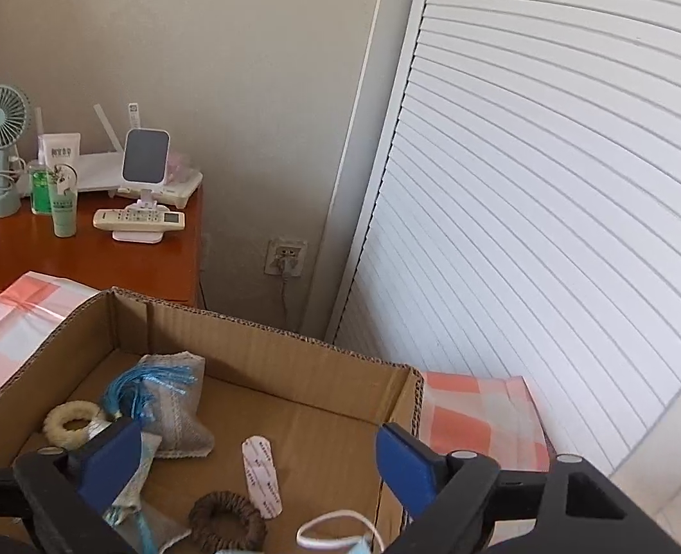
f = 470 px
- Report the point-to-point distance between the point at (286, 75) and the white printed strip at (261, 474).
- Approximately 29.3 inches
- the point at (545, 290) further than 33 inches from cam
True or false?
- False
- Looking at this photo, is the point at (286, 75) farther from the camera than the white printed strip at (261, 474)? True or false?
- True
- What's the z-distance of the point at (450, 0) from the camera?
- Approximately 26.4 inches
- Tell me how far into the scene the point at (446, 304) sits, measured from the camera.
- Approximately 26.4 inches
